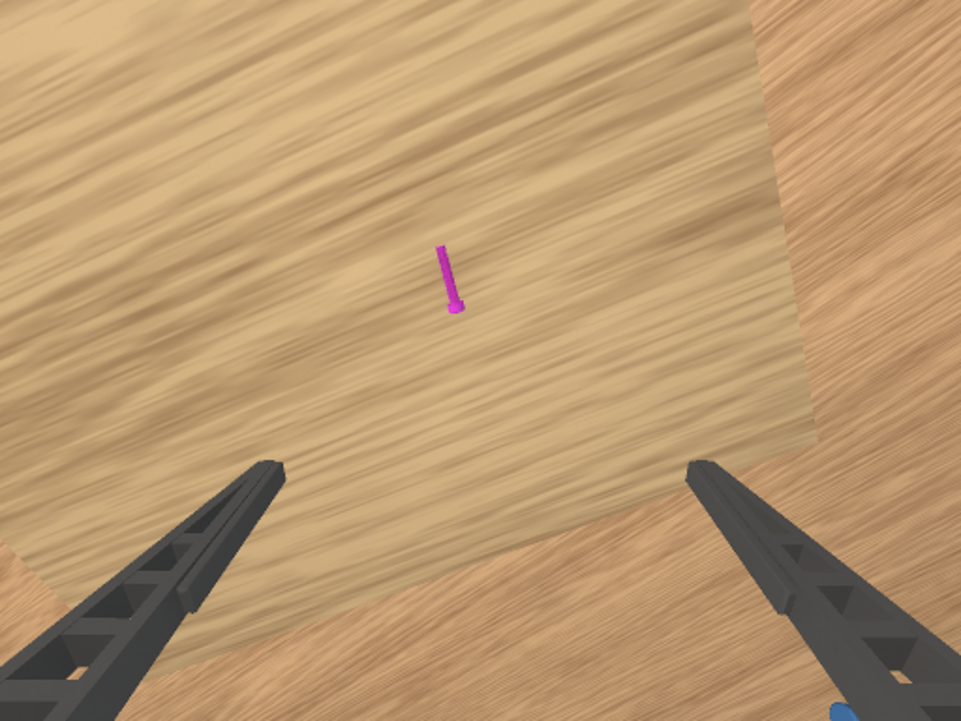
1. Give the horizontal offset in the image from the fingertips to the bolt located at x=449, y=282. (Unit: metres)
left 0.013 m
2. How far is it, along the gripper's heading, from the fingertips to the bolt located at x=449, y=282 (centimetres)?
6.3 cm
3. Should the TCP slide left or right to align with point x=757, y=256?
right
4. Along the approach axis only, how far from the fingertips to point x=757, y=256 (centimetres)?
7.4 cm
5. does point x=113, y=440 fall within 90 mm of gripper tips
no
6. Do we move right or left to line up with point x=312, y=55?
left
